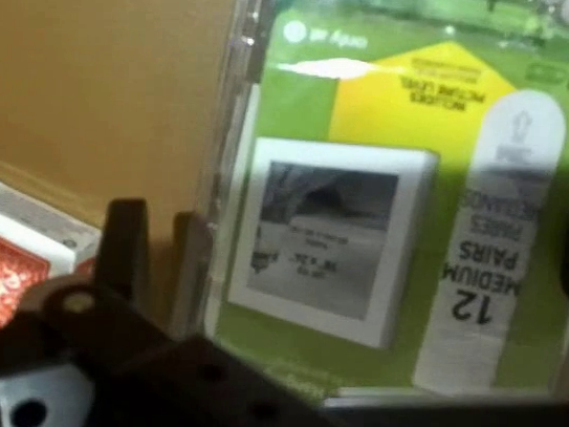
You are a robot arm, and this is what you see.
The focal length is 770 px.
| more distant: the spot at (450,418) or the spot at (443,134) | the spot at (443,134) |
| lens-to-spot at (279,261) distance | 17.1 centimetres |
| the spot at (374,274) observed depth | 17.0 centimetres |
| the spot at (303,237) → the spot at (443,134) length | 3.7 centimetres |
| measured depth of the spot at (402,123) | 16.4 centimetres |
